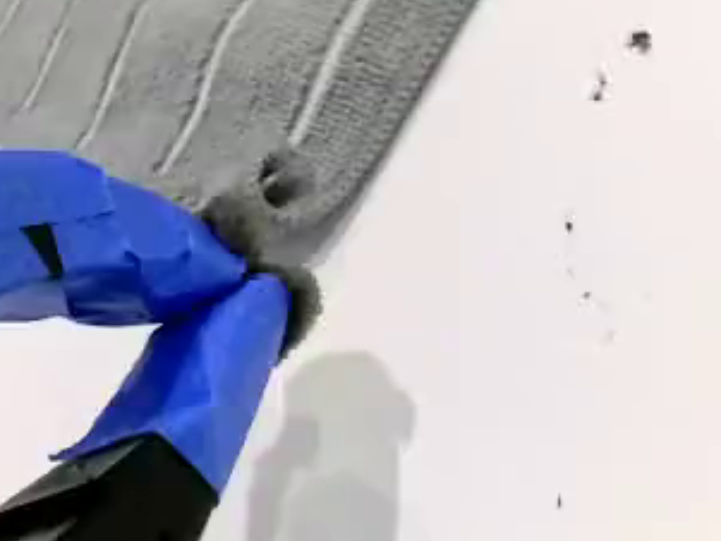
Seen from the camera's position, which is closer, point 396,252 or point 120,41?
point 396,252

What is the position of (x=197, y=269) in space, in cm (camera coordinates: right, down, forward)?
(-1.9, 0.0, 12.6)

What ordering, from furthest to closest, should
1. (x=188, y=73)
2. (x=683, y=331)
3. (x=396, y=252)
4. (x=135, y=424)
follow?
(x=188, y=73) > (x=396, y=252) > (x=683, y=331) > (x=135, y=424)

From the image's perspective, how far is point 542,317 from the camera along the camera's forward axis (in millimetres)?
148

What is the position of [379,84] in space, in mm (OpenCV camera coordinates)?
(3, -30, 175)

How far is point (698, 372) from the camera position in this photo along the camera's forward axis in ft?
0.44

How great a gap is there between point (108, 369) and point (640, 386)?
9.6cm

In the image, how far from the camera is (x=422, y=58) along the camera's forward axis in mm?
172

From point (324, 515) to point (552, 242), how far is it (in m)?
0.05

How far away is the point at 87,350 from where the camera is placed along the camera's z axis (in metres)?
0.20

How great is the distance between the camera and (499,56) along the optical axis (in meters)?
0.17

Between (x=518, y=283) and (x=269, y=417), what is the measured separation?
0.04 meters

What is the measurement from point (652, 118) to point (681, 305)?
2.7 cm

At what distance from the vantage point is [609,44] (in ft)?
0.51

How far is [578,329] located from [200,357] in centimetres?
5.3

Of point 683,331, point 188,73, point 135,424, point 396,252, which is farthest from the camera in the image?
point 188,73

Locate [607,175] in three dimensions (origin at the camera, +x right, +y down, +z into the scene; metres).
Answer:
(0.034, -0.013, 0.149)

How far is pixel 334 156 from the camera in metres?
0.18

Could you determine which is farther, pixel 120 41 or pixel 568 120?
pixel 120 41

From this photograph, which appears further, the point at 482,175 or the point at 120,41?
the point at 120,41

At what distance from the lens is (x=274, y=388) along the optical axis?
0.17 metres

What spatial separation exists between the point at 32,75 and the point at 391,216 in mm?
103

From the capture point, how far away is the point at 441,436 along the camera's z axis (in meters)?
0.15
